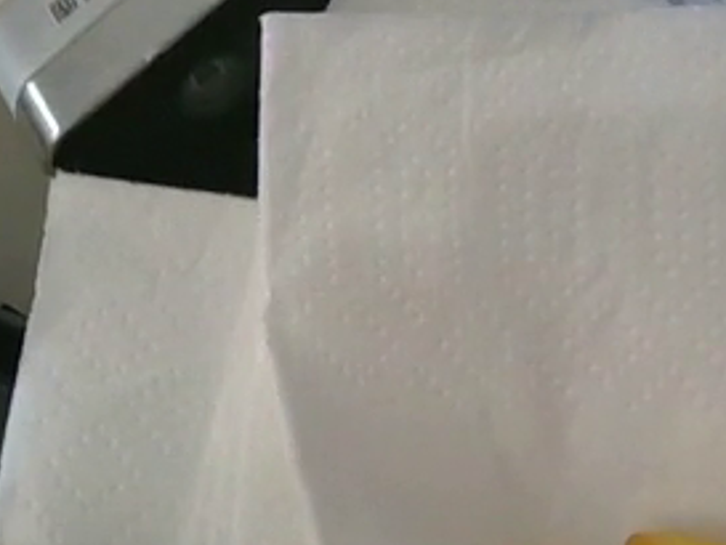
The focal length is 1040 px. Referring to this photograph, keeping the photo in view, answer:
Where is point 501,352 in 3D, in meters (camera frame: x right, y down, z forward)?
(0.013, 0.007, 0.097)

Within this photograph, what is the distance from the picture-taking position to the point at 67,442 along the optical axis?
0.319ft

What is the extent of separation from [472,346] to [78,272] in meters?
0.040

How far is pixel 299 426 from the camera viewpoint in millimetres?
96

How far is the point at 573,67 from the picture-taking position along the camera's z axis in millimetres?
98

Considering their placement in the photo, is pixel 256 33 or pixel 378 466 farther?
pixel 256 33

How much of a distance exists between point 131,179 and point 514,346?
0.162 feet

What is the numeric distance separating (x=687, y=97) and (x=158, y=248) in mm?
53

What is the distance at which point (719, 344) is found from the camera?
0.096 m

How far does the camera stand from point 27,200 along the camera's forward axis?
131 mm

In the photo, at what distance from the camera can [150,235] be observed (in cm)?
10.5

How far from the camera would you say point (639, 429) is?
9.6cm

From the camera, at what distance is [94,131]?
4.48 inches

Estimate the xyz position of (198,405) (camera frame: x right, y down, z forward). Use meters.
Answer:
(-0.016, 0.013, 0.099)

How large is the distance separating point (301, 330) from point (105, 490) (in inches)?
0.92

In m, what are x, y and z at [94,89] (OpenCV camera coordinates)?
(-0.030, -0.021, 0.113)

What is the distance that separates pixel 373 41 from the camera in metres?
0.099

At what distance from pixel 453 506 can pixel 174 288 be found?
3.4 centimetres

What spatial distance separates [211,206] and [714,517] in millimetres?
55
